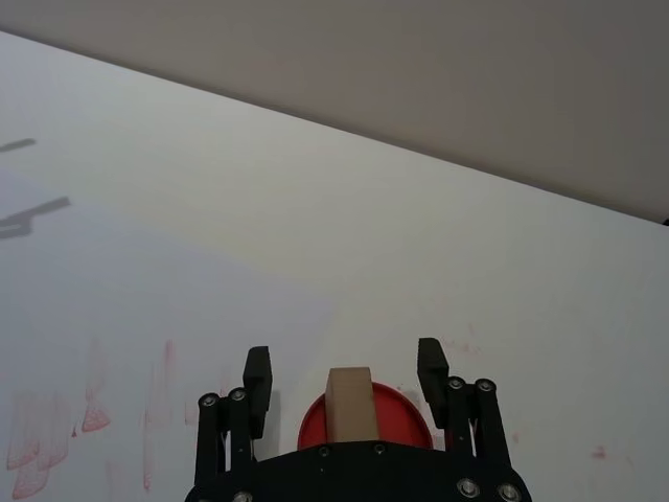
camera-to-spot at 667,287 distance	29.1 cm
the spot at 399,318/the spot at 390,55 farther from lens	the spot at 390,55
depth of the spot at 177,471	18.4 cm
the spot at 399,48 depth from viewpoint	31.7 cm
